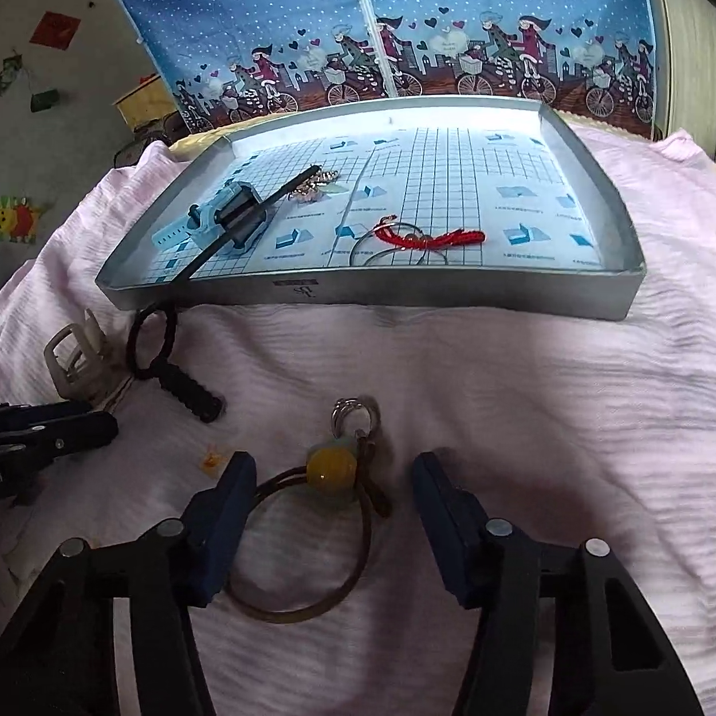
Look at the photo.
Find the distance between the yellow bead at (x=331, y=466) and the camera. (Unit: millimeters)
112
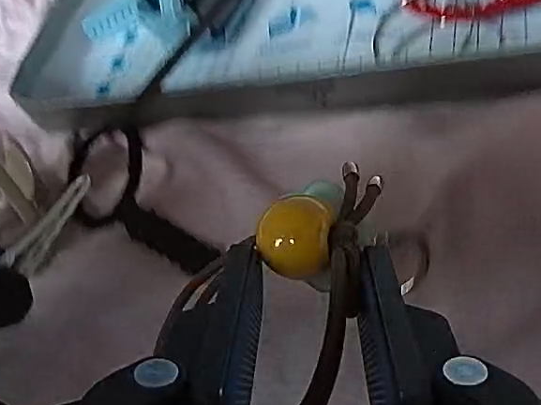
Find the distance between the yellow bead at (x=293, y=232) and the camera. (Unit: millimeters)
114
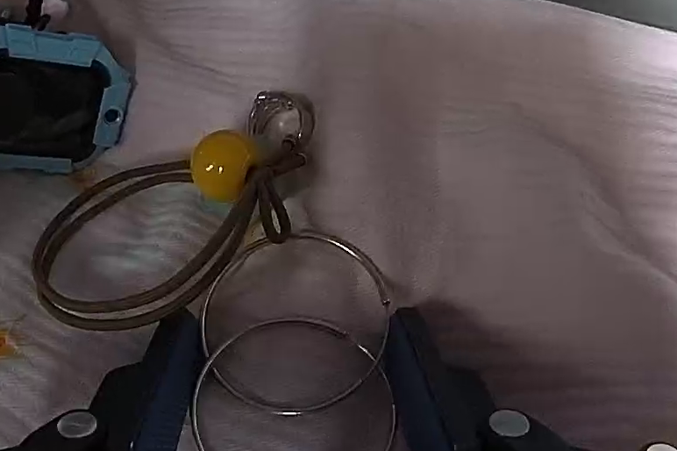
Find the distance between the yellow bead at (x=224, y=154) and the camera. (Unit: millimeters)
126
